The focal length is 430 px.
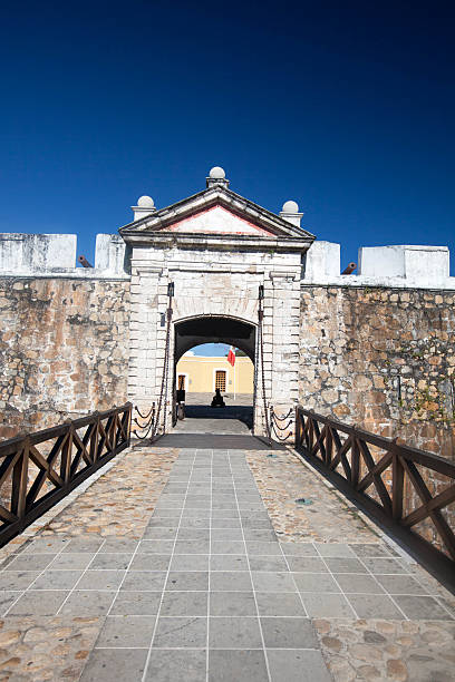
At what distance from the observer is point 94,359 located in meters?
9.16

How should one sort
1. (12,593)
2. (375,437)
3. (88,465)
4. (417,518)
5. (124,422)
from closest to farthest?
(12,593) → (417,518) → (375,437) → (88,465) → (124,422)

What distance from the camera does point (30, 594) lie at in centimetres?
282

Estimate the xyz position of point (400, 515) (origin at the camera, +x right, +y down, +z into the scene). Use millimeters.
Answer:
(1616, 1626, 4016)

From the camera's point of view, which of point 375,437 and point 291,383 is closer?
point 375,437

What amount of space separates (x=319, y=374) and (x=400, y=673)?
726 centimetres

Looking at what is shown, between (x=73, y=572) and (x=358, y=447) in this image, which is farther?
(x=358, y=447)

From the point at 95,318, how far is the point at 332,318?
5142mm

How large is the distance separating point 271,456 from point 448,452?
429 centimetres

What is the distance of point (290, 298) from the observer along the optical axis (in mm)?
9289

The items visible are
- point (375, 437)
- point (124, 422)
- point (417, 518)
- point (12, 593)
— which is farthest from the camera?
point (124, 422)

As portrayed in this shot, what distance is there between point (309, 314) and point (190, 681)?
7934 mm

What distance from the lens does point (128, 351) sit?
360 inches

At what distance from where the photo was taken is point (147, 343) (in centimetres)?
905

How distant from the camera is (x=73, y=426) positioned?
17.2ft

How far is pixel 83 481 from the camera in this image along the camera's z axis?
5.51 meters

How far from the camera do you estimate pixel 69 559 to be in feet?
11.0

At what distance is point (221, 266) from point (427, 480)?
6312mm

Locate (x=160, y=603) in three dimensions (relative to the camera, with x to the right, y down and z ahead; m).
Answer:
(-0.43, 1.68, 2.75)

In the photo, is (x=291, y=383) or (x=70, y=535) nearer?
(x=70, y=535)

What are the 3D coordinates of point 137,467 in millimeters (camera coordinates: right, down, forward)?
(-1337, 1885, 6418)

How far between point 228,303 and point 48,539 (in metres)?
6.27

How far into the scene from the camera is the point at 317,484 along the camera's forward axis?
577cm
